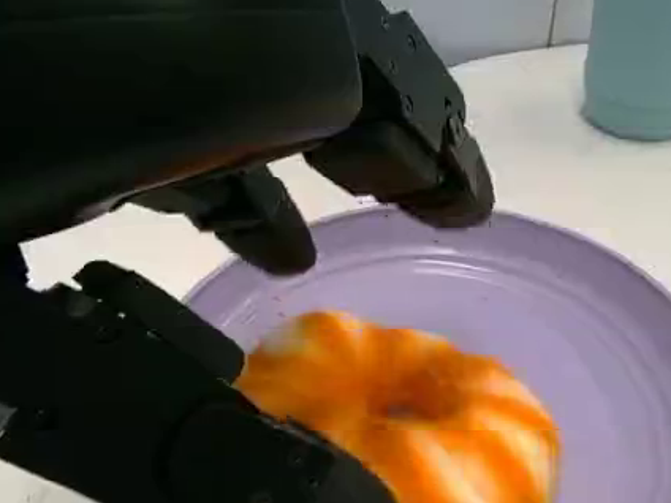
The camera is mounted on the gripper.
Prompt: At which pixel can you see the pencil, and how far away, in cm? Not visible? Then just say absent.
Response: absent

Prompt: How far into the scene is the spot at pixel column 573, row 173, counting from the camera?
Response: 31.7 cm

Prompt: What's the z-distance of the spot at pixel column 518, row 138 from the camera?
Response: 34.7 cm

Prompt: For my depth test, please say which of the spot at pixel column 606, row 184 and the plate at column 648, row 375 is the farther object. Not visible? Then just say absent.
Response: the spot at pixel column 606, row 184

